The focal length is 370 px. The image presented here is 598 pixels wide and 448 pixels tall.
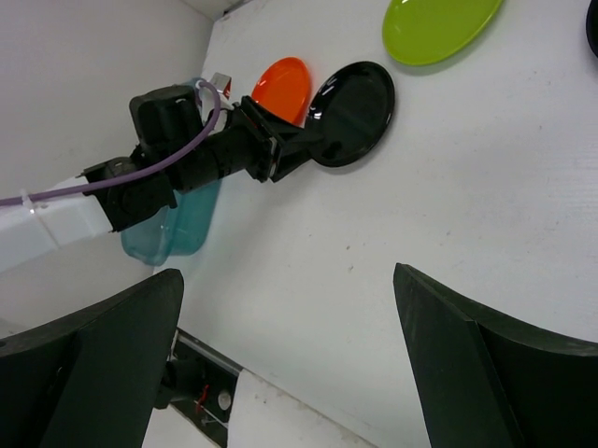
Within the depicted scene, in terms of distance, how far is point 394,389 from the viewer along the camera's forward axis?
15.25 inches

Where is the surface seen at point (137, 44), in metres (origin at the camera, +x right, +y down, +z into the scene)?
(-0.364, -0.408, 0.817)

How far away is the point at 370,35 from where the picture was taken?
0.52 meters

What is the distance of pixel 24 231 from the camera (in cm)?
35.2

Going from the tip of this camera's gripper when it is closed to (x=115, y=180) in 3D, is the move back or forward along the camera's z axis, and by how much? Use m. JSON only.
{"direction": "forward", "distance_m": 0.219}

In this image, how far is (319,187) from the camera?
52.5 centimetres

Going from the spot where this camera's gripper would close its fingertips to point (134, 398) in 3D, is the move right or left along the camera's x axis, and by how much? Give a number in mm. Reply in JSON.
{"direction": "left", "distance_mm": 43}

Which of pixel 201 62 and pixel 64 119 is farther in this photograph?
pixel 201 62

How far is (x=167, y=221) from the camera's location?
658mm

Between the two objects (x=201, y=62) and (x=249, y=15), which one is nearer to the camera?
(x=249, y=15)

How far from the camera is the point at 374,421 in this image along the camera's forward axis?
396 mm

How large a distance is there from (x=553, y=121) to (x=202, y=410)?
625mm

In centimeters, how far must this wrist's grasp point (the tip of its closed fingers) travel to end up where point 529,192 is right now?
29.1

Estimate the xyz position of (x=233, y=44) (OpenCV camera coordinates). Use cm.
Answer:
(-14.6, -39.4, 79.1)

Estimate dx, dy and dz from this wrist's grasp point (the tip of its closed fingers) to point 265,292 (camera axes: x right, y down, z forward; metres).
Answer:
(-0.048, 0.080, 0.409)

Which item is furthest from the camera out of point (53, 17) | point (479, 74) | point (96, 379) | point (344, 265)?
point (53, 17)

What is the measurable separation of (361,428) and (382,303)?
0.458 feet

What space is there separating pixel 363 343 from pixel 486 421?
363 millimetres

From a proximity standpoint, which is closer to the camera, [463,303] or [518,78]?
[463,303]

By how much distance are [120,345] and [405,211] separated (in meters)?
0.37

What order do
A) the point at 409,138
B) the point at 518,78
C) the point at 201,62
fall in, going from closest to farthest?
1. the point at 518,78
2. the point at 409,138
3. the point at 201,62

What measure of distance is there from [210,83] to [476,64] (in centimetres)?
32.2

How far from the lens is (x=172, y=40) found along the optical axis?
2.855ft

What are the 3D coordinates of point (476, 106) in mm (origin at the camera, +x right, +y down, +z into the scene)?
(187, -127, 388)

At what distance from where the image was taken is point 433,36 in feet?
1.43

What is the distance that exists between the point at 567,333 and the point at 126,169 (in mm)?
441

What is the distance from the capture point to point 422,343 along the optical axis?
0.12m
